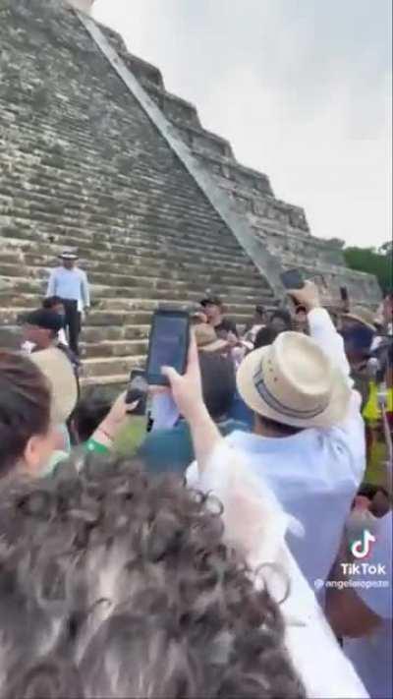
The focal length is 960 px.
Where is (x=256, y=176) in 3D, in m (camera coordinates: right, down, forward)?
(1.17, -3.36, 18.72)

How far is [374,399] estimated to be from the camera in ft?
15.2

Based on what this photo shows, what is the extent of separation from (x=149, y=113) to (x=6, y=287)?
816 cm

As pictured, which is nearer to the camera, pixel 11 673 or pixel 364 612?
pixel 11 673

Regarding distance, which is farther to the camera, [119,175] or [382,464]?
[119,175]

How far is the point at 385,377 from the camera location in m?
4.64

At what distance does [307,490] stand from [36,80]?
11.9 meters

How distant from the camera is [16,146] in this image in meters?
10.9

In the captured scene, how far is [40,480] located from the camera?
773 mm

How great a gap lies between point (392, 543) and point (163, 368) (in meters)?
0.65

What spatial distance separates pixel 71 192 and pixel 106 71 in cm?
540

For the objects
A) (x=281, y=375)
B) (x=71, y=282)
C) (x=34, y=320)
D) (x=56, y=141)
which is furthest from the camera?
(x=56, y=141)

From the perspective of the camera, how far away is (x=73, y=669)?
0.57 m

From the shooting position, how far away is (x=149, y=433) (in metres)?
2.24

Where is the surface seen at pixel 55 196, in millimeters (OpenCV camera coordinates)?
(-1570, -1707, 10727)

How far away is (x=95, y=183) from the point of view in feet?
39.0

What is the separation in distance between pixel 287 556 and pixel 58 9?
1623 cm

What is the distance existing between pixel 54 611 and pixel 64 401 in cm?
150

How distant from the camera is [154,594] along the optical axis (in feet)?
1.99

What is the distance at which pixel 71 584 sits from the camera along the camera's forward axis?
609 mm

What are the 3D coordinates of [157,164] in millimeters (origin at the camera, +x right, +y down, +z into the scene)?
(-573, -2726, 14219)

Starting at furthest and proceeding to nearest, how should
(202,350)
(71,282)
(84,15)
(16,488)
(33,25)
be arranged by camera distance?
(84,15)
(33,25)
(71,282)
(202,350)
(16,488)

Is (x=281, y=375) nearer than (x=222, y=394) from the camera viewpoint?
Yes
